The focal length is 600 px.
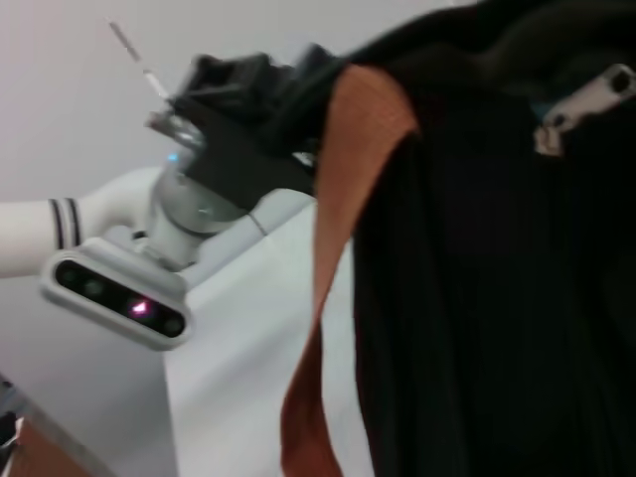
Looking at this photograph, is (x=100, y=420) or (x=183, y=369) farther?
(x=100, y=420)

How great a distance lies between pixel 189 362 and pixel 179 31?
0.408 m

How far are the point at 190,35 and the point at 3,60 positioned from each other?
21.8 cm

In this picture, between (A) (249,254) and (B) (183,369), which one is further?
(A) (249,254)

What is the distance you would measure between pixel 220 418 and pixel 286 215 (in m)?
0.369

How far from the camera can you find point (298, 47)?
0.812 meters

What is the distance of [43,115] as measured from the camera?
0.740 meters

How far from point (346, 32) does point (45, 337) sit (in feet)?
1.921

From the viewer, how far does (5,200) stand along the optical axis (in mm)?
757

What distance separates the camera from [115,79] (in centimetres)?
75.4

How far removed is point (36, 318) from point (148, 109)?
0.320m

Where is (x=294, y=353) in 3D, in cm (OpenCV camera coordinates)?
(-3.0, 11.3, 60.1)

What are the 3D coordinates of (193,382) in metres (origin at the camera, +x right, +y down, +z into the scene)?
(-0.143, 0.155, 0.660)

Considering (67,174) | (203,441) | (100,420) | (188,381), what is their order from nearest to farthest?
(203,441) → (188,381) → (67,174) → (100,420)

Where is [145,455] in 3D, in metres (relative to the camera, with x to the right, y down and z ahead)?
(-0.277, 0.334, 0.940)

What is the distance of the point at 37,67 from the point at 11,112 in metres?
0.063

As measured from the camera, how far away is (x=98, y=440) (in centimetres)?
90.7

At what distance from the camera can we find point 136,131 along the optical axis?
2.561ft

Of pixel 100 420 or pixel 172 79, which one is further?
pixel 100 420

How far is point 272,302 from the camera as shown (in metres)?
0.706

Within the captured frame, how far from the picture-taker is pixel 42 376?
846 millimetres

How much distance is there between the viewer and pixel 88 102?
29.62 inches

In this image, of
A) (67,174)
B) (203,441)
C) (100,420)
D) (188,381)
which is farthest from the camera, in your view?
(100,420)
